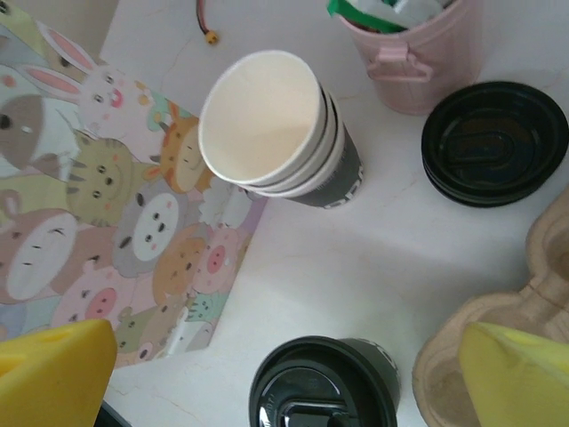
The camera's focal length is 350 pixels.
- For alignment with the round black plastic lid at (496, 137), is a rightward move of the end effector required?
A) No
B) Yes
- B
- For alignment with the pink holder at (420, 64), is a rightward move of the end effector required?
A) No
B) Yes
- B
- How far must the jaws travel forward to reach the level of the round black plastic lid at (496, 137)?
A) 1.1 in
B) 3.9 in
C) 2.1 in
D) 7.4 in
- D
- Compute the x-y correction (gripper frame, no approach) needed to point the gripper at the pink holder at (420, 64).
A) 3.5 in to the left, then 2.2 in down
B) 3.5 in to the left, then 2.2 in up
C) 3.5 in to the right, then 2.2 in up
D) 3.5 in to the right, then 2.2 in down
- C
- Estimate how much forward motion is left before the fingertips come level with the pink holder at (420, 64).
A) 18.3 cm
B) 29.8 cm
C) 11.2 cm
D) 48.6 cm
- A
